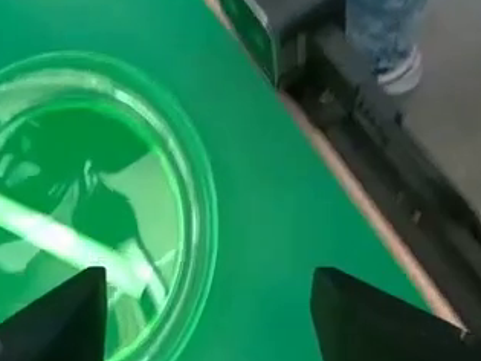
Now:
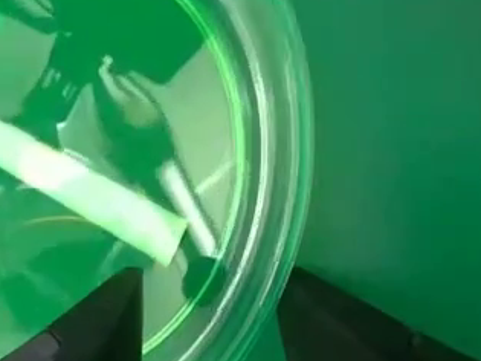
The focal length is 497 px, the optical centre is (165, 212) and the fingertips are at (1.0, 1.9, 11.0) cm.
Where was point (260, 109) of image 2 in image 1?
[192, 208]
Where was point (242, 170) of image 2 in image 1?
[184, 251]
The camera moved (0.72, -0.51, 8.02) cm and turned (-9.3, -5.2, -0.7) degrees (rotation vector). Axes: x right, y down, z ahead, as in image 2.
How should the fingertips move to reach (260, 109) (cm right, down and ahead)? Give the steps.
Same point in image 1: (192, 208)
Lens distortion: small
Without the rotation = (192, 208) rotated by (9.3, 5.2, 0.7) degrees = (239, 127)
Shift in x = 239 − 260 = -21 px
Pixels from centre = 239 − 165 = 74 px
Depth = (focal length × move right − pixels from centre × move ahead) ÷ shift = (497 × 0.72 − 74 × 8.02) ÷ (-21) = (357.84 − 593.48) ÷ (-21) = -235.64 ÷ (-21) = 11.2 cm
Right of the camera = (x − centre x) × depth ÷ focal length = (260 − 165) × 11.2 ÷ 497 = 2.1 cm
Down from the camera = (y − centre y) × depth ÷ focal length = (109 − 212) × 11.2 ÷ 497 = -2.3 cm
Offset = (right, down, depth) − fingertips = (2.1, -2.3, 11.2) − (1.0, 1.9, 11.0) = (1.1, -4.2, 0.2) cm
Is that point where the fingertips would close? no
